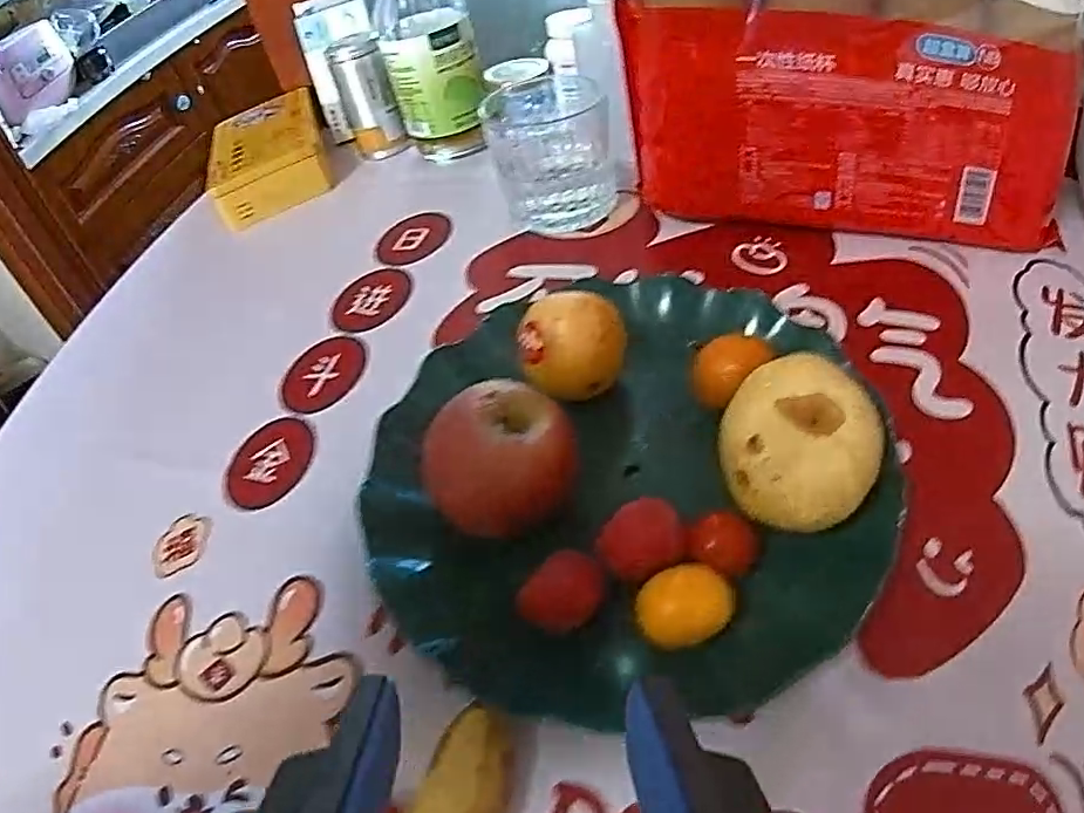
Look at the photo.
[INFO] lens-to-apple located at 498,465 distance (millimeters): 279
[INFO] estimated width of the small red fruit located at 564,592 (millimeters): 33
[INFO] estimated depth of the green fruit plate (millimeters): 329
[INFO] the apple located at 498,465 grip opening (millimeters): 65
